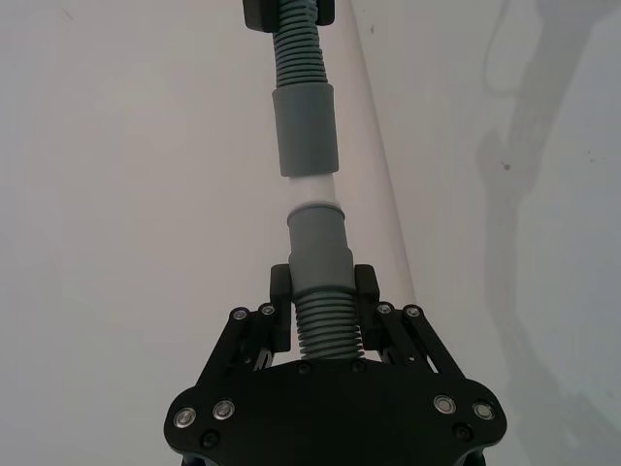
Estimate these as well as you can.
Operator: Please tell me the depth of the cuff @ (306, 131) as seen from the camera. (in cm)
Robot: about 16.6 centimeters
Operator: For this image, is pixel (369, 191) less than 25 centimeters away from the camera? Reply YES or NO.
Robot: NO
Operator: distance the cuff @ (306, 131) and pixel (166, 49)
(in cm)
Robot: about 38.9 centimeters
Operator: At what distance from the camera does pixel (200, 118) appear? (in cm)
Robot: about 45.1 centimeters
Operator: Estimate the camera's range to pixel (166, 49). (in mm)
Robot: about 463 millimeters
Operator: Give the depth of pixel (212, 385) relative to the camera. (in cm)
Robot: about 11.2 centimeters
